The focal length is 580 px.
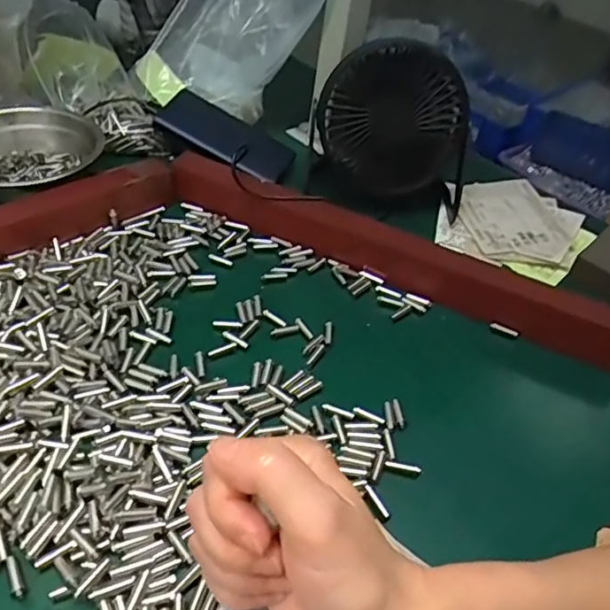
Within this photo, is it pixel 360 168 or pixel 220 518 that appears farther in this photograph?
pixel 360 168

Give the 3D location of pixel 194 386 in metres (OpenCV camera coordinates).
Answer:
(-0.071, 0.052, 0.369)

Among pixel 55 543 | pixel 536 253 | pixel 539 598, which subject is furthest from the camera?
pixel 536 253

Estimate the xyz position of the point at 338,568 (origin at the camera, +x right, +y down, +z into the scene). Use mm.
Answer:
(11, 88, 191)

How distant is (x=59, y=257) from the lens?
17.56 inches

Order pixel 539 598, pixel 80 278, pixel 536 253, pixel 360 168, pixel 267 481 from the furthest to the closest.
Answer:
pixel 360 168 → pixel 536 253 → pixel 80 278 → pixel 539 598 → pixel 267 481

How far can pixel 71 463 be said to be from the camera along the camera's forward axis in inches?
12.57

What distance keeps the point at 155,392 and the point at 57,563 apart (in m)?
0.110

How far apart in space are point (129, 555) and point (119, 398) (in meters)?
0.099

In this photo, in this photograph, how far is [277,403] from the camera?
36.4cm

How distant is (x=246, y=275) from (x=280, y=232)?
57mm

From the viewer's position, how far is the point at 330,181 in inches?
21.99

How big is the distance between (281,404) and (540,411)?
21.4 centimetres

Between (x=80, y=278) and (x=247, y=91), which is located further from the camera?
(x=247, y=91)

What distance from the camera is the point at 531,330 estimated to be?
41.6 centimetres

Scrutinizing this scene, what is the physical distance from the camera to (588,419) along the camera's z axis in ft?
1.393

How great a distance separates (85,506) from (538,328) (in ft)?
1.034

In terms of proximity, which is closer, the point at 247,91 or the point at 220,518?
the point at 220,518

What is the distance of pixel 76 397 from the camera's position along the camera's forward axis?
0.352 meters

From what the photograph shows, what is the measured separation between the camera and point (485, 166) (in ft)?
2.183

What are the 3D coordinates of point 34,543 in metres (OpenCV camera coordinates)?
(-0.134, 0.119, 0.287)

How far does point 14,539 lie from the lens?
28.7 centimetres

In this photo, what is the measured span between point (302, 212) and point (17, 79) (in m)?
0.286
